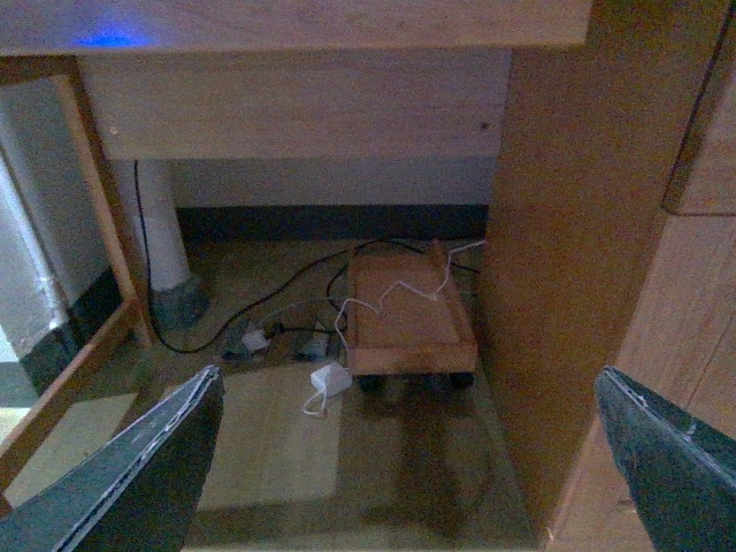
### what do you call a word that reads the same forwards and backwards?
It's called a palindrome.

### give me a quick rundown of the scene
It's a dim view under a wooden desk, with an open gripper showing at both lower edges. A low wooden tray on wheels sits toward the back, with black and white cables and some white plugs or adapters around it. A pale pipe stands at the back left and a wooden panel fills the right side.

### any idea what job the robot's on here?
The gripper is open and facing the space under a desk, maybe to get at something on the floor, but the exact task isn't clear.

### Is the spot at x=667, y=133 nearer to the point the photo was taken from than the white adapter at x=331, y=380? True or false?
True

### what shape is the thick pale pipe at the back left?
It's a tall, upright cylinder.

